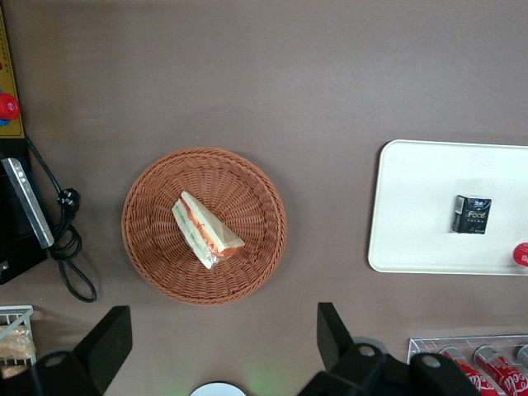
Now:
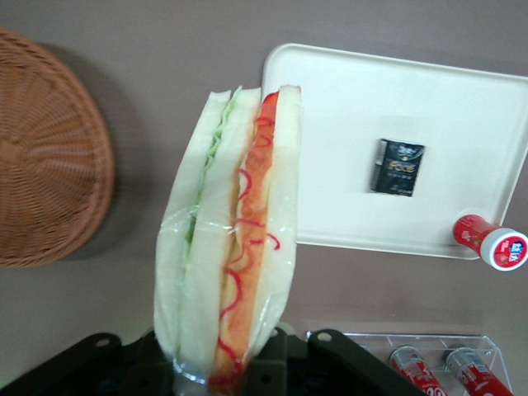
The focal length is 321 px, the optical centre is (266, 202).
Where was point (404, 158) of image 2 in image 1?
[478, 209]
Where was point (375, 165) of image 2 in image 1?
[455, 213]
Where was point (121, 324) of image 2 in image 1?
[271, 343]
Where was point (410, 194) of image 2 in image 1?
[483, 232]
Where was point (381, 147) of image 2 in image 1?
[459, 201]
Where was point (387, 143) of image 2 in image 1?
[464, 198]
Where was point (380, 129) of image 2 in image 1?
[457, 189]
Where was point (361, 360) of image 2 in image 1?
on the gripper
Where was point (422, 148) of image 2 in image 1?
[490, 200]
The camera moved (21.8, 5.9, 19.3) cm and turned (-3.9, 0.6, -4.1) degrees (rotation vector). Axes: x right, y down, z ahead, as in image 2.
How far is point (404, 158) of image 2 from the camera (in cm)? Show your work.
Same point in image 1: (478, 209)
Lens distortion: small
With the camera's turn undone = (478, 209) rotated by (3.9, -0.6, 4.1) degrees = (473, 202)
Parallax in x = 473 - 404 = 69 px
Pixels from centre = 473 - 266 = 207 px
Depth = (focal length * move right - pixels from centre * move ahead) / parallax = (321 * 21.8 - 207 * 19.3) / 69 = (6997.8 - 3995.1) / 69 = 3002.7 / 69 = 43.5 cm
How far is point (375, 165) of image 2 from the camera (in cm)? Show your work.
Same point in image 1: (455, 213)
Lens distortion: small
With the camera's turn undone = (455, 213) rotated by (3.9, -0.6, 4.1) degrees = (450, 204)
Parallax in x = 450 - 375 = 75 px
Pixels from centre = 450 - 266 = 184 px
Depth = (focal length * move right - pixels from centre * move ahead) / parallax = (321 * 21.8 - 184 * 19.3) / 75 = (6997.8 - 3551.2) / 75 = 3446.6 / 75 = 46.0 cm
